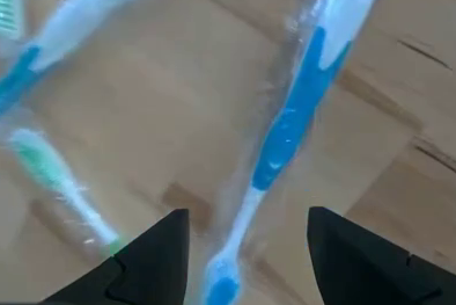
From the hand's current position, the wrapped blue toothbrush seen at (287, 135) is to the right.
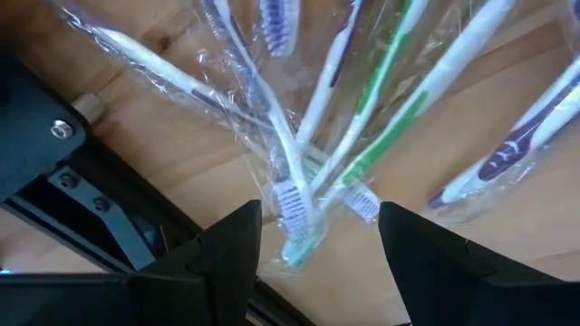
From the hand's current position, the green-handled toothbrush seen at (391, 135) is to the right.
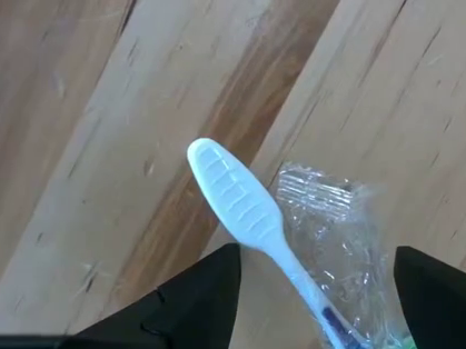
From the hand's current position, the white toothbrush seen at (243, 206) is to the left.
